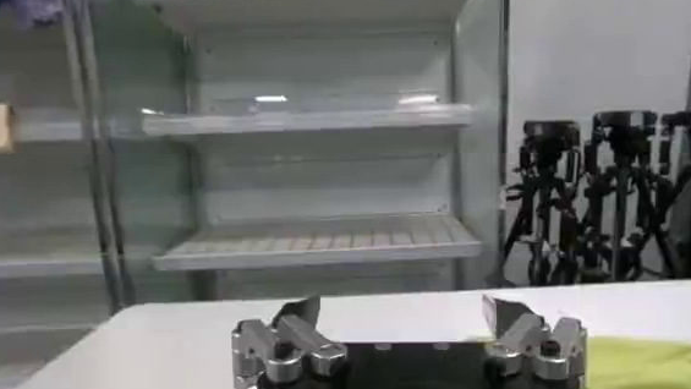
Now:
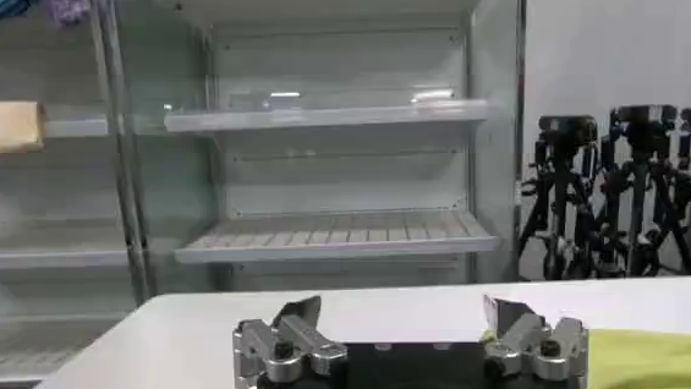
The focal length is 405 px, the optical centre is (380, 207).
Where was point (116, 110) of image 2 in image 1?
[91, 114]
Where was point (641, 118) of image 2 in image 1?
[623, 123]
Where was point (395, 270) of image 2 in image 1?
[380, 276]
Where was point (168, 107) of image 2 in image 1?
[146, 111]
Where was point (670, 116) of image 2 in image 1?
[651, 122]
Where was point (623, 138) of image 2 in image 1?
[605, 143]
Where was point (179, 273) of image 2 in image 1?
[157, 281]
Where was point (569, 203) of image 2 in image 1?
[553, 208]
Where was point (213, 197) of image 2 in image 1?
[194, 203]
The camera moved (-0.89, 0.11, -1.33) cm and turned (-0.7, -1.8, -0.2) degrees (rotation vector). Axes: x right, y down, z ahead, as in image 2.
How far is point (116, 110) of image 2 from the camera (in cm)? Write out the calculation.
In image 1: (91, 114)
Lens distortion: small
Corrected for the turn = (91, 114) rotated by (0.7, 1.8, 0.2) degrees = (109, 110)
Parallax in x = 109 - 116 = -7 px, too small to triangulate
Depth by eye ≈ 96.6 cm
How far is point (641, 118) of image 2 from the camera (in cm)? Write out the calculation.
In image 1: (623, 123)
Lens distortion: small
Corrected for the turn = (623, 123) rotated by (0.7, 1.8, 0.2) degrees = (642, 117)
Parallax in x = 642 - 641 = 1 px, too small to triangulate
Depth by eye ≈ 123.4 cm
